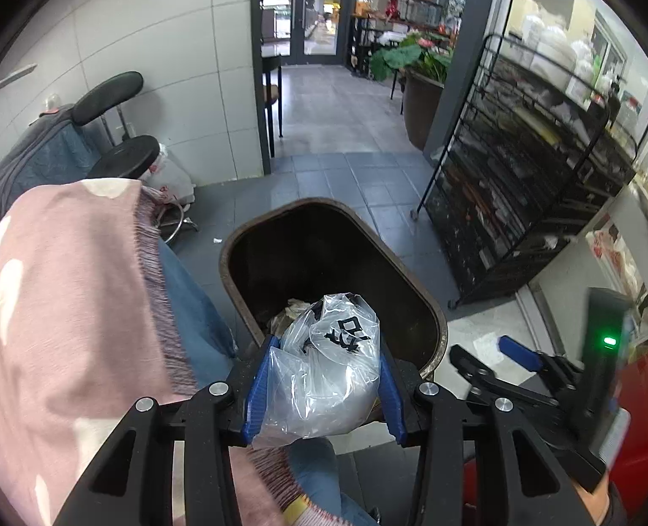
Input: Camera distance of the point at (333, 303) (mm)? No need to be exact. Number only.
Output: 125
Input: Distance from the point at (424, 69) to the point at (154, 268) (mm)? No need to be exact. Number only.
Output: 2089
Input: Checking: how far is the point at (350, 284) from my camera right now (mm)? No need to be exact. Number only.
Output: 477
